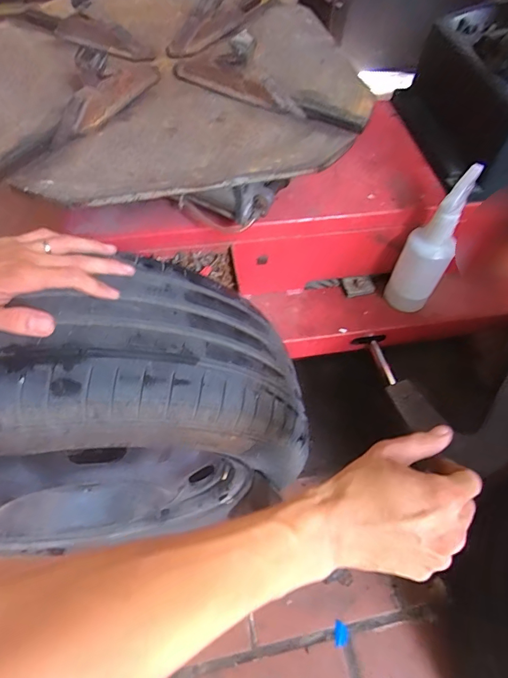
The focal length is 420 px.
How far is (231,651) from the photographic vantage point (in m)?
0.817

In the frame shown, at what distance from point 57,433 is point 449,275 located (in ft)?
2.526

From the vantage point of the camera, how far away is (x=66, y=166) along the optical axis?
52.2cm

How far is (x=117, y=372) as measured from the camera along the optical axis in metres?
0.406

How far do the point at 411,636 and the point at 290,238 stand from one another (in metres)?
0.815

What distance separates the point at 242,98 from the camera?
2.048 ft

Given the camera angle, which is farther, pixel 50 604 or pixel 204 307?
pixel 204 307

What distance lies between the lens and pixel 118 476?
1.835 feet

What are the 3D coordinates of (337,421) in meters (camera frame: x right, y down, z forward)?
(0.226, 0.223, 1.147)

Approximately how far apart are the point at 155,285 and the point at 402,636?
33.50 inches

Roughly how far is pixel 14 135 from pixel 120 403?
408 millimetres

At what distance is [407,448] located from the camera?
36.5 centimetres

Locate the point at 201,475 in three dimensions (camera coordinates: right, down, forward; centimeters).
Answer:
(-8.1, 21.1, 65.5)

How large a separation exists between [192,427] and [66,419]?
0.401 ft

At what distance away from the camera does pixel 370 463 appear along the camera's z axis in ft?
1.135

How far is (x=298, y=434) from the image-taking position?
0.587m

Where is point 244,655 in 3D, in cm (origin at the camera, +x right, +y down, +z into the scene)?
(-1.8, 61.0, 81.8)

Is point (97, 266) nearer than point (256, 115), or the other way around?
point (97, 266)

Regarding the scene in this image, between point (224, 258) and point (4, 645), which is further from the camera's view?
point (224, 258)

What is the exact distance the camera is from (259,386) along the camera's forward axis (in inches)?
20.21

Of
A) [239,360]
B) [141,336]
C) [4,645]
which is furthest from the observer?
[239,360]

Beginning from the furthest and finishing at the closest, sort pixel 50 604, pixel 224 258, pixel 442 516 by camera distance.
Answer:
pixel 224 258, pixel 442 516, pixel 50 604

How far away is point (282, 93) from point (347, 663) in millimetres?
1011
